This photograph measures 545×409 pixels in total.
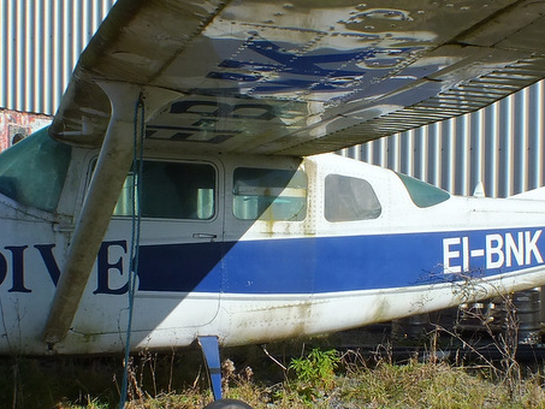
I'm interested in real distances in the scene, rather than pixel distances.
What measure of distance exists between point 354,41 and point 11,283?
9.49 feet

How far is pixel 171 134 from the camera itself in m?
4.82

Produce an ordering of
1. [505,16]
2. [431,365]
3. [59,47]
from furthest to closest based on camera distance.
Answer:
[59,47] → [431,365] → [505,16]

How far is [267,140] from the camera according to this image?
4.99 m

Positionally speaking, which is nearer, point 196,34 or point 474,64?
point 196,34

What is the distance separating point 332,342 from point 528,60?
221 inches

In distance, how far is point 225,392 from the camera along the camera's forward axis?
20.7ft

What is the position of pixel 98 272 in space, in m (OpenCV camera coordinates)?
(-1.12, 0.44, 5.00)

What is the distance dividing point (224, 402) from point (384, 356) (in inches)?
121

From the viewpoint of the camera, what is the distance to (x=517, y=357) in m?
7.18

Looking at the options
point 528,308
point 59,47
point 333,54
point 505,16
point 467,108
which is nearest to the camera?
point 505,16

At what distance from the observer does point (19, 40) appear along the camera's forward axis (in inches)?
550

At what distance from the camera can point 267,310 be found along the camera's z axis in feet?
18.0

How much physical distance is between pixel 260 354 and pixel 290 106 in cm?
416

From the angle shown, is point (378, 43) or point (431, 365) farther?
point (431, 365)

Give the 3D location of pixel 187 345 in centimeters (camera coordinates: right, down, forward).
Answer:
(-59, 98, 532)

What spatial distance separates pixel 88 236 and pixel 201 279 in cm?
131

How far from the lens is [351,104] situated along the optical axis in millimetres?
4079

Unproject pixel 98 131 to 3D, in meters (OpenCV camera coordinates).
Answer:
(-1.00, -0.41, 4.53)

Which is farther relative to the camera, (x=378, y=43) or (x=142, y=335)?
(x=142, y=335)

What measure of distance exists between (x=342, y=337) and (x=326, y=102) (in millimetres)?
5136

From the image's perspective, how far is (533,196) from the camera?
6.80 m

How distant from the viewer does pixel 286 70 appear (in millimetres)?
3384
